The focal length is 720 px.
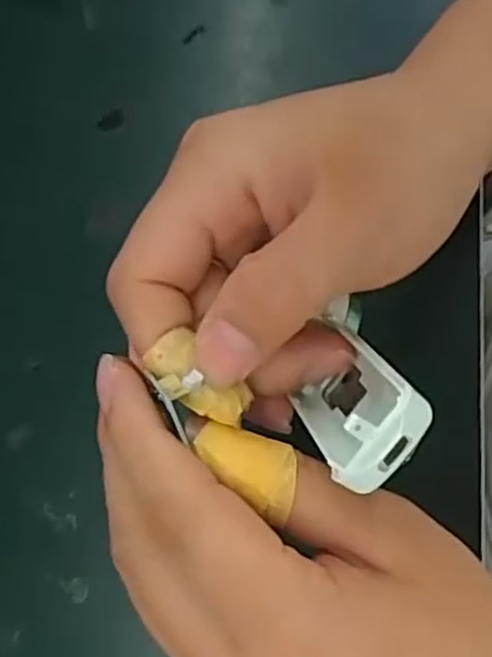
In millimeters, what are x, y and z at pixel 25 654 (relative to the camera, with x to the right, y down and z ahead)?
(-84, 125, 269)

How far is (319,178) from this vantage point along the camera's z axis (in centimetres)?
16.8

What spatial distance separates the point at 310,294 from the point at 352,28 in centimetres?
24.6

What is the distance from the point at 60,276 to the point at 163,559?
0.19 meters

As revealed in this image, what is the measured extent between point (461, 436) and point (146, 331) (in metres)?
0.65

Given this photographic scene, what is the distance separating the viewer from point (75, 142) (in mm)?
338

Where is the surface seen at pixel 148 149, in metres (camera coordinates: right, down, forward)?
(-0.045, -0.081, 0.337)

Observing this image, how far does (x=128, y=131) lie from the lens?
34.0 centimetres

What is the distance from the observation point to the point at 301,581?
5.55 inches

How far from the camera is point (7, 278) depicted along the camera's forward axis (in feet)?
1.04

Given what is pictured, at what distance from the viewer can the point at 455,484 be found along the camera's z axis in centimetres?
76.2

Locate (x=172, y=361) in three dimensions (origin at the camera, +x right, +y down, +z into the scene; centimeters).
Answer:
(-1.7, 0.8, 16.4)

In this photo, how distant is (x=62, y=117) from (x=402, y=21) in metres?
0.17

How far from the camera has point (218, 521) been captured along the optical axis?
143mm

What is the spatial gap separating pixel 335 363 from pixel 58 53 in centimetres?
24.5

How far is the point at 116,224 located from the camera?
0.32m

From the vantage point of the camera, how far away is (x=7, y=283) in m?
0.32

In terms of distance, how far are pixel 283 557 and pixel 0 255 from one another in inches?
8.85
